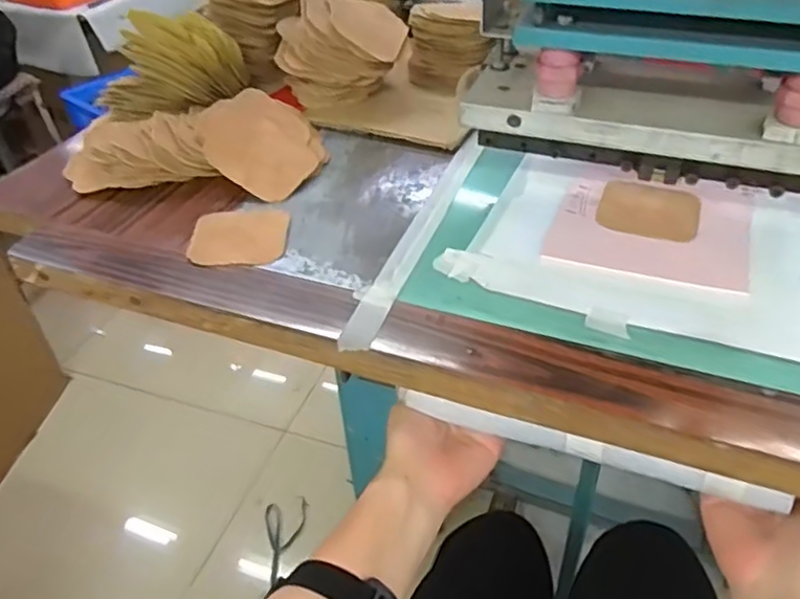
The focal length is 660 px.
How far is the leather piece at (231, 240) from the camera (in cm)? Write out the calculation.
Edges: (189, 239), (287, 237)
Physical span ≈ 8.5 cm
Span in pixels = √((287 − 189)² + (239 − 237)²) = 98 px
Distance from the camera = focal length × physical span ÷ span in pixels = 660 × 8.5 ÷ 98 = 57.2 cm
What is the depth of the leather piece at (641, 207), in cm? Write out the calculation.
Edges: (598, 202), (699, 220)
Physical span ≈ 8.9 cm
Span in pixels = √((699 − 598)² + (220 − 202)²) = 103 px
Distance from the camera = focal length × physical span ÷ span in pixels = 660 × 8.9 ÷ 103 = 57.0 cm
